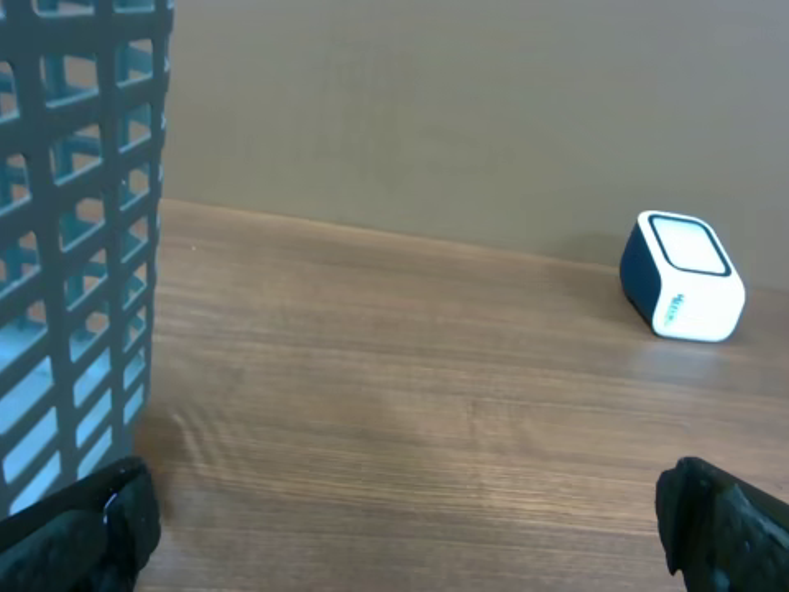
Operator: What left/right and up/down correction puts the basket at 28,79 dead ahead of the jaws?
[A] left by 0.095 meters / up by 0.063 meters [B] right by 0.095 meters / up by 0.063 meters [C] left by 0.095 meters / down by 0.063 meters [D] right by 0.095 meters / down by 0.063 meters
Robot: [A] left by 0.095 meters / up by 0.063 meters
